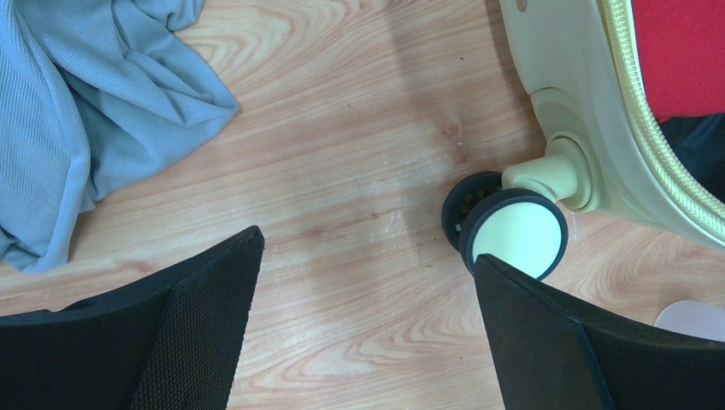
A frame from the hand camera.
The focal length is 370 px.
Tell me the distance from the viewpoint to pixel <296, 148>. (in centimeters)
22.8 centimeters.

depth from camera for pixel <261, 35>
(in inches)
8.7 inches.

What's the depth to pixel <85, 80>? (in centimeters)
17.4 centimeters.

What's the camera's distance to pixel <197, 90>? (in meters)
0.214 meters.

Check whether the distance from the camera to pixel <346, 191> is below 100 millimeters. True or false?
False.

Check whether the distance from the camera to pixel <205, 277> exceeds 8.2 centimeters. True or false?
True.

